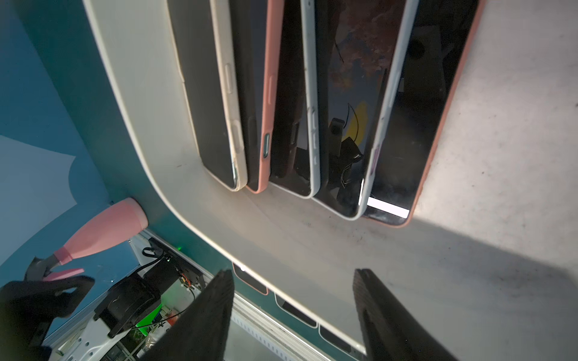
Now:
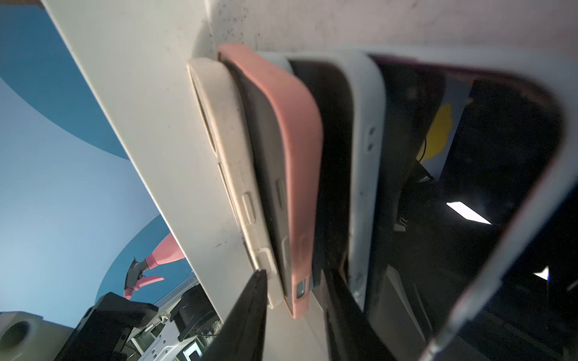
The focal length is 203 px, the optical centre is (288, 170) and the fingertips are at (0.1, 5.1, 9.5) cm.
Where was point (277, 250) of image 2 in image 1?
[244, 127]
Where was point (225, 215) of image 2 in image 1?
[186, 139]
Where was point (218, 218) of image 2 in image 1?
[179, 141]
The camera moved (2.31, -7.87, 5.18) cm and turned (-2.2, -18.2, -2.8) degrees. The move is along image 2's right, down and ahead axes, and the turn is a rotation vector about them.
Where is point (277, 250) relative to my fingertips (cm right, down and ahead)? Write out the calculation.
Same point in image 1: (244, 127)
Lens distortion: small
Corrected for the turn = (244, 127) rotated by (2.2, 18.2, 2.8) degrees = (311, 119)
Parallax in y = 119 - 250 = -131 px
Pixels from centre = 119 - 170 = -51 px
Depth = (focal length · move down - pixels from centre · move ahead) / parallax = (203 · (-7.87) - (-51) · 5.18) / (-131) = (-1597.61 - (-264.18)) / (-131) = -1333.43 / (-131) = 10.2 cm
Right of the camera ≈ -0.6 cm
Down from the camera ≈ 3.8 cm
Offset = (right, down, depth) - fingertips = (-0.6, 3.8, 10.2) - (0.1, 5.1, 9.5) = (-0.7, -1.3, 0.7) cm
If I closed now, would that point be between the fingertips? maybe
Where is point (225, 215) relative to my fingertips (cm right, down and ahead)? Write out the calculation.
Same point in image 1: (186, 139)
Lens distortion: small
Corrected for the turn = (186, 139) rotated by (2.2, 18.2, 2.8) degrees = (259, 131)
Parallax in y = 131 - 215 = -84 px
Pixels from centre = 131 - 170 = -39 px
Depth = (focal length · move down - pixels from centre · move ahead) / parallax = (203 · (-7.87) - (-39) · 5.18) / (-84) = (-1597.61 - (-202.02)) / (-84) = -1395.59 / (-84) = 16.6 cm
Right of the camera ≈ -5.2 cm
Down from the camera ≈ 3.4 cm
Offset = (right, down, depth) - fingertips = (-5.2, 3.4, 16.6) - (0.1, 5.1, 9.5) = (-5.3, -1.7, 7.1) cm
If I closed now, would that point be between the fingertips? no
